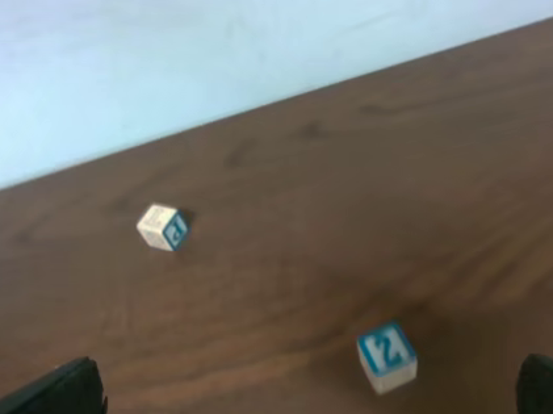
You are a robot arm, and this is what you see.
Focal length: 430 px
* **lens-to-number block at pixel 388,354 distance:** 27.2 cm
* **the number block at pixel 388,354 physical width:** 3.3 cm
